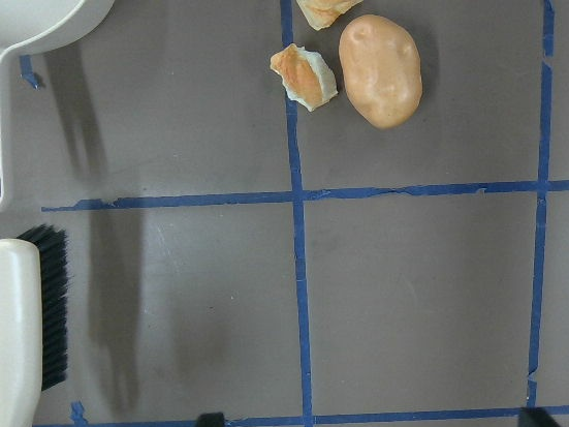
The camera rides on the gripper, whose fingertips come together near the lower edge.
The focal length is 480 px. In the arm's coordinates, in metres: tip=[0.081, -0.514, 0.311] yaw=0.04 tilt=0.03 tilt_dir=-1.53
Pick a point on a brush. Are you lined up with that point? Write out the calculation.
Brush: at (33, 258)
Spot straight below the gripper: (345, 260)
Gap right in the image ≈ -0.262 m
Gap up in the image ≈ 0.021 m
Image right, in the arm's axes = (cos(yaw), sin(yaw)) = (cos(0.04), sin(0.04)) = (0.999, 0.040)
Image up, in the arm's axes = (-sin(yaw), cos(yaw)) = (-0.040, 0.999)
Move = gap right · image right + gap up · image up = -0.262 · (0.999, 0.040) + 0.021 · (-0.040, 0.999) = (-0.263, 0.010) m
New position = tip + move = (0.081, -0.514) + (-0.263, 0.010) = (-0.182, -0.504) m
Distance to move = √((-0.263)² + 0.010²) = 0.263 m
Lined up (within 0.02 m)? 0.263 ≥ 0.02, so no
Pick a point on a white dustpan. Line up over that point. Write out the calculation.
White dustpan: at (74, 16)
Spot straight below the gripper: (345, 260)
Gap right in the image ≈ -0.215 m
Gap up in the image ≈ 0.215 m
Image right, in the arm's axes = (cos(yaw), sin(yaw)) = (cos(0.04), sin(0.04)) = (0.999, 0.040)
Image up, in the arm's axes = (-sin(yaw), cos(yaw)) = (-0.040, 0.999)
Move = gap right · image right + gap up · image up = -0.215 · (0.999, 0.040) + 0.215 · (-0.040, 0.999) = (-0.223, 0.206) m
New position = tip + move = (0.081, -0.514) + (-0.223, 0.206) = (-0.142, -0.308) m
Distance to move = √((-0.223)² + 0.206²) = 0.304 m
Already lined up (within 0.02 m)? 0.304 ≥ 0.02, so no
